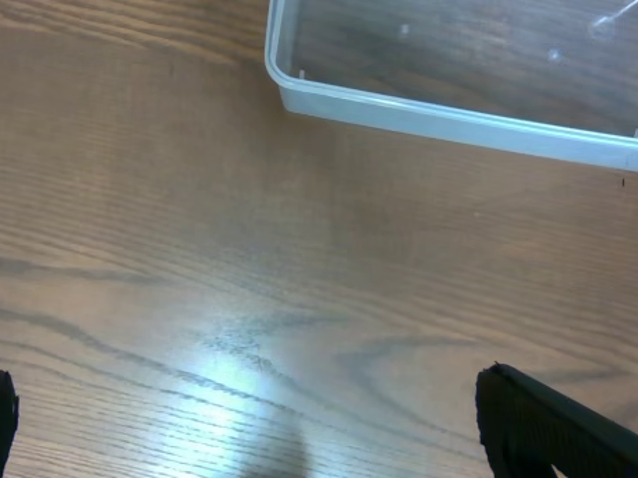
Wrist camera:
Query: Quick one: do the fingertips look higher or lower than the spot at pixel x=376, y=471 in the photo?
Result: higher
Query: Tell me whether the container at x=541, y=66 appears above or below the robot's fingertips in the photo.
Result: above
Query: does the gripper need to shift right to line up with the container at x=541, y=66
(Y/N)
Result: Y
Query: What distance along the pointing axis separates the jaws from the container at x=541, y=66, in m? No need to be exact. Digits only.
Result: 0.31
